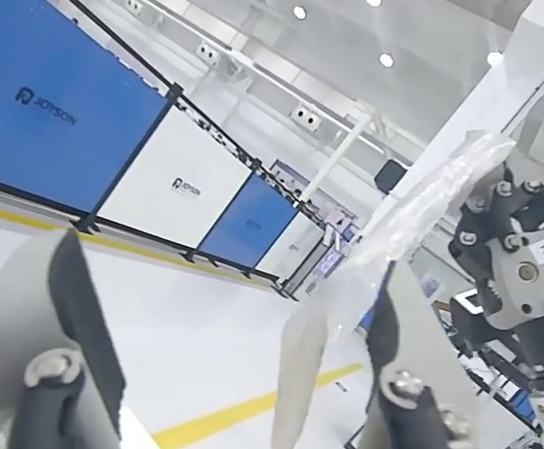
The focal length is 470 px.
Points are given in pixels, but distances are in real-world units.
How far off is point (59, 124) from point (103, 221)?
857mm

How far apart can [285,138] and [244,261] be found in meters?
3.074

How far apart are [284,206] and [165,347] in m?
2.905

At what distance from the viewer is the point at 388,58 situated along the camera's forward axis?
7885 mm

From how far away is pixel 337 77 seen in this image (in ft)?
26.543

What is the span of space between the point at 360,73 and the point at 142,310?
6494mm

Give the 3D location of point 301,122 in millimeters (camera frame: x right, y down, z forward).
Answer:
(470, -1617, 7681)

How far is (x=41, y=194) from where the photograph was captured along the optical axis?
267.1cm

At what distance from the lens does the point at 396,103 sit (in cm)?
794.8

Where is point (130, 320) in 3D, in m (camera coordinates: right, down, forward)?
(-0.776, 0.527, 2.482)

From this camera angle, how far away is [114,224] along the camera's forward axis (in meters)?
3.289

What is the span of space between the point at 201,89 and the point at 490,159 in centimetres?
769.8

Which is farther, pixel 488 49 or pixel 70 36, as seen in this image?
pixel 488 49

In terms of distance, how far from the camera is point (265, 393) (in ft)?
9.446

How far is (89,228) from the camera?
3.133 m

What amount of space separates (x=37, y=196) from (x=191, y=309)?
130.9 cm

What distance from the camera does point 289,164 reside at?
764.8 cm

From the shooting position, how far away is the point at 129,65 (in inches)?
106.26

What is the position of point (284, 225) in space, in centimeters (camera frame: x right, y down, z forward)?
(14.4, 2.2, 546.9)
